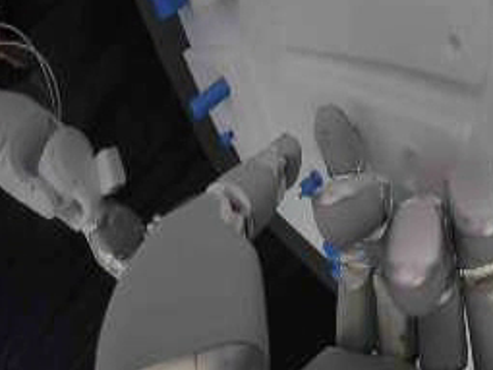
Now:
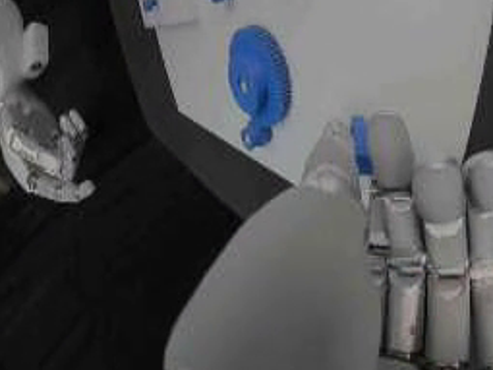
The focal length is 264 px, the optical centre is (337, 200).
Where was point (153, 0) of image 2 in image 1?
[230, 133]
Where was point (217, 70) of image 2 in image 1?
[302, 205]
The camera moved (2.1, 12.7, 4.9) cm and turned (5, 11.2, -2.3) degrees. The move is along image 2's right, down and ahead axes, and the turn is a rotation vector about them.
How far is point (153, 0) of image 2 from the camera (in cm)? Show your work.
In image 1: (230, 133)
Lens distortion: too large to triangulate
Estimated depth ≈ 20.7 cm
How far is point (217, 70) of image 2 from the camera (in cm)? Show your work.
In image 1: (302, 205)
Lens distortion: too large to triangulate
Estimated depth ≈ 22.8 cm
